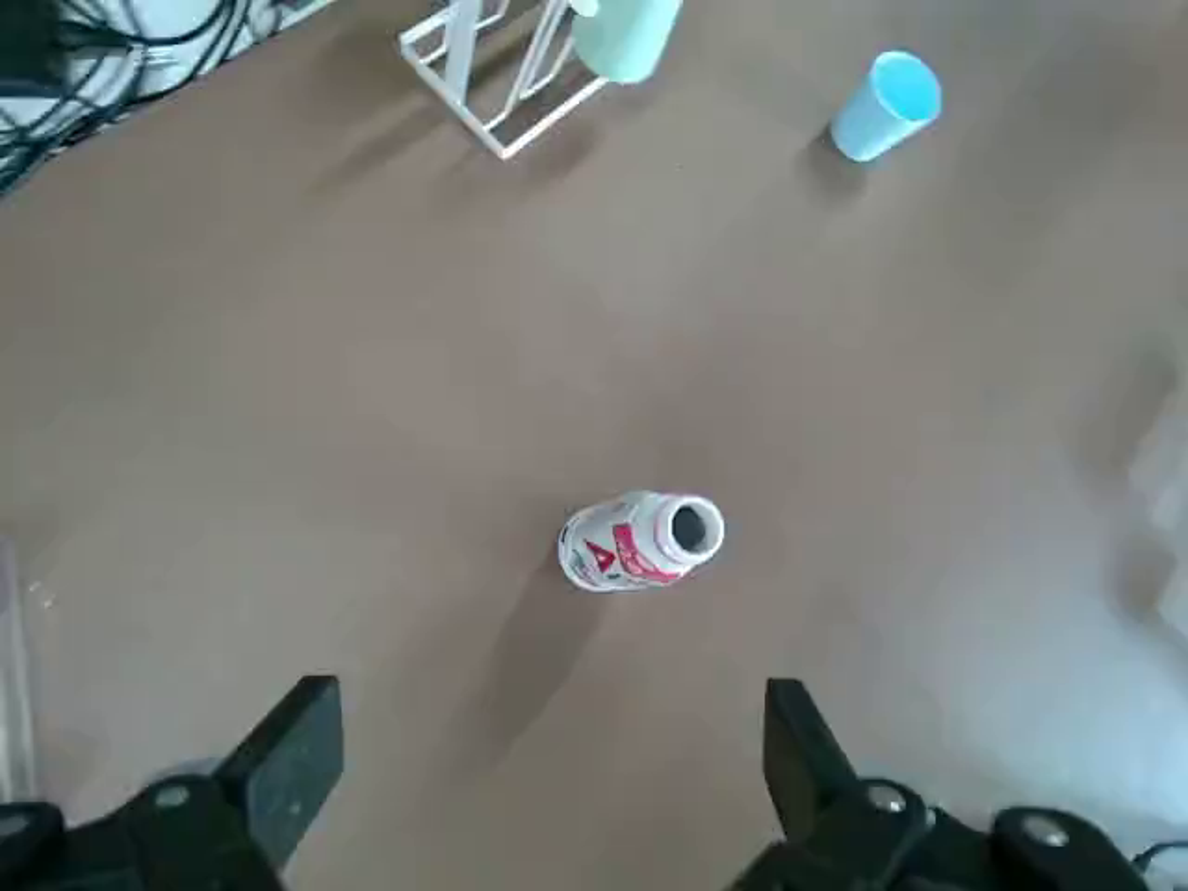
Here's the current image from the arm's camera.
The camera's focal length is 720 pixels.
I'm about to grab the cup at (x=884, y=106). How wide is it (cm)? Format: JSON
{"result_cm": 7}

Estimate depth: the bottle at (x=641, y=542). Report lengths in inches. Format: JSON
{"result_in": 17}

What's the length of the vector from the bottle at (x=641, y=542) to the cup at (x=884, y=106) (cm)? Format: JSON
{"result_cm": 51}

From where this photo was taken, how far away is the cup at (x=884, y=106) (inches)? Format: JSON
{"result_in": 26}

